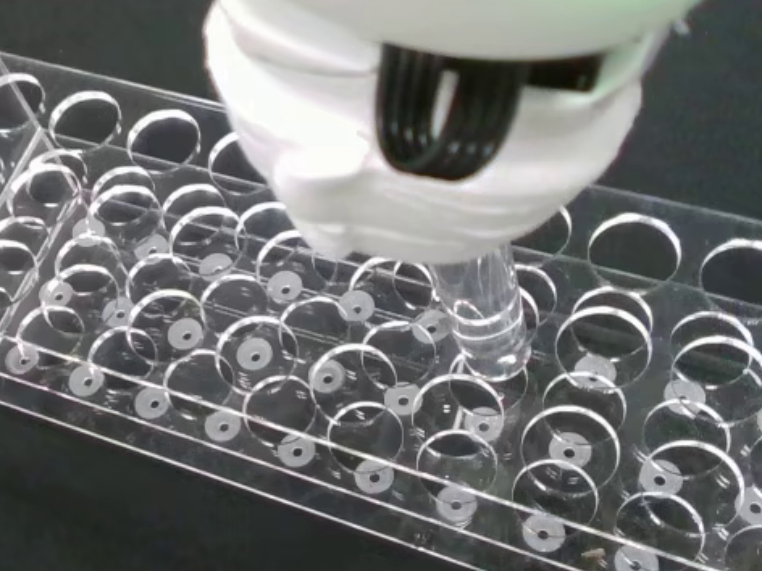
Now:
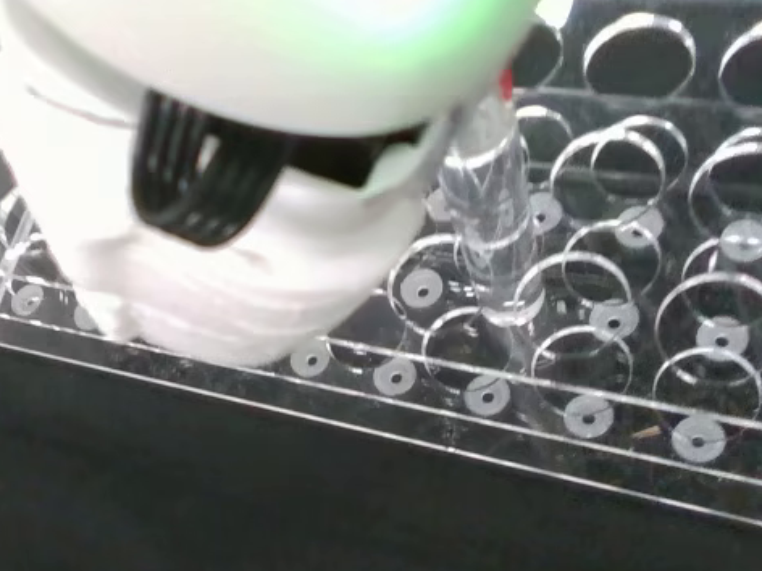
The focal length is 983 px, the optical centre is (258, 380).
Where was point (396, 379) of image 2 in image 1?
[374, 479]
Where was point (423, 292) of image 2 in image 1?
[404, 401]
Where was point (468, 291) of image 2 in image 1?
[444, 406]
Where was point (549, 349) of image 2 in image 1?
[513, 468]
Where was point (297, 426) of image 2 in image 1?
[277, 511]
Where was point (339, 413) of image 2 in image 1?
[318, 504]
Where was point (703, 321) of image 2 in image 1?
[645, 461]
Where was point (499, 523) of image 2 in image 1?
out of view
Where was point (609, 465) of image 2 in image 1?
out of view
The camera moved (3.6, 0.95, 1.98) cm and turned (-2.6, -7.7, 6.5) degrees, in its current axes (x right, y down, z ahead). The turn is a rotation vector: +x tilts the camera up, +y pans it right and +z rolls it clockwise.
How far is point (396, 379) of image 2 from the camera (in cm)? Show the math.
Same point in image 1: (374, 479)
Lens distortion: small
Without the rotation = (374, 479) rotated by (2.6, 7.7, -6.5) degrees = (518, 414)
Disparity in x = 518 - 396 = 122 px
Pixels from centre = 518 - 258 = 260 px
Depth = (focal length * move right - pixels from centre * move ahead) / disparity = (983 * 3.6 - 260 * 1.98) / 122 = (3538.8 - 514.8) / 122 = 3024 / 122 = 24.8 cm
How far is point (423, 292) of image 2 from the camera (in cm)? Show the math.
Same point in image 1: (404, 401)
Lens distortion: small
Without the rotation = (404, 401) rotated by (2.6, 7.7, -6.5) degrees = (541, 332)
Disparity in x = 541 - 423 = 118 px
Pixels from centre = 541 - 258 = 283 px
Depth = (focal length * move right - pixels from centre * move ahead) / disparity = (983 * 3.6 - 283 * 1.98) / 118 = (3538.8 - 560.34) / 118 = 2978.46 / 118 = 25.2 cm
